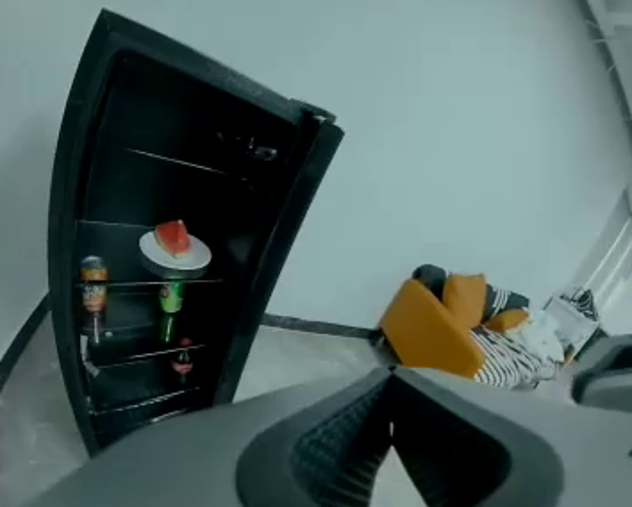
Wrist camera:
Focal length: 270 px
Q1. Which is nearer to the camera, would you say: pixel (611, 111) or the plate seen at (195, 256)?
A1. the plate seen at (195, 256)

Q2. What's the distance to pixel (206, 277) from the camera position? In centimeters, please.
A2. approx. 61.6 centimeters

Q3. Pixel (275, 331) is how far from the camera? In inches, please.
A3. approx. 59.2 inches

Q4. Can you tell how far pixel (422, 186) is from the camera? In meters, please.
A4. approx. 1.249 meters

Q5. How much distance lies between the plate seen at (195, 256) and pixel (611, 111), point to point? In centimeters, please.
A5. approx. 286.6 centimeters

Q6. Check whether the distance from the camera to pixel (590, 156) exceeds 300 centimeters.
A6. no

